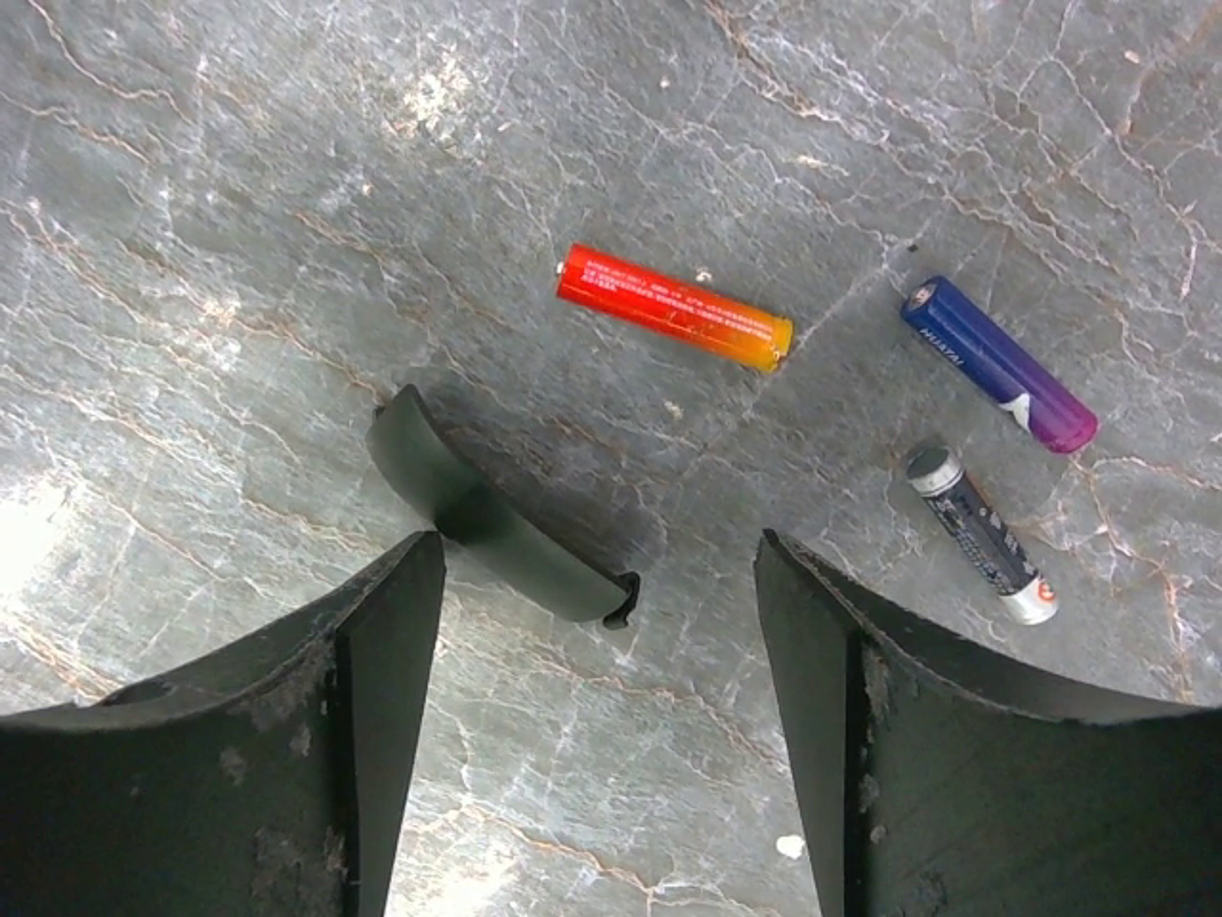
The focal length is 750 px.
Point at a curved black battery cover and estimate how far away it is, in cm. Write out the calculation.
Location: (493, 514)
Edges: (374, 416), (625, 628)
Size in pixels = sqrt((625 - 374)^2 + (628 - 416)^2) = 329 px
Physical size ≈ 6.6 cm
Distance from the camera = focal length * physical size / size in pixels = 750 * 6.6 / 329 = 15.0 cm
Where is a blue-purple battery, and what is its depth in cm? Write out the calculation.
Location: (999, 363)
Edges: (915, 289), (1084, 446)
Size in pixels = sqrt((1084 - 915)^2 + (446 - 289)^2) = 231 px
Physical size ≈ 4.4 cm
Distance from the camera = focal length * physical size / size in pixels = 750 * 4.4 / 231 = 14.3 cm
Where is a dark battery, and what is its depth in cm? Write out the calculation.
Location: (978, 533)
Edges: (914, 447), (1047, 619)
Size in pixels = sqrt((1047 - 914)^2 + (619 - 447)^2) = 217 px
Physical size ≈ 4.4 cm
Distance from the camera = focal length * physical size / size in pixels = 750 * 4.4 / 217 = 15.2 cm
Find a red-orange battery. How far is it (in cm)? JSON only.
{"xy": [673, 306], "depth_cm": 13.2}
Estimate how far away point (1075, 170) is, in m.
0.135
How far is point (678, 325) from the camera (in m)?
0.133
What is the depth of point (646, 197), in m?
0.136
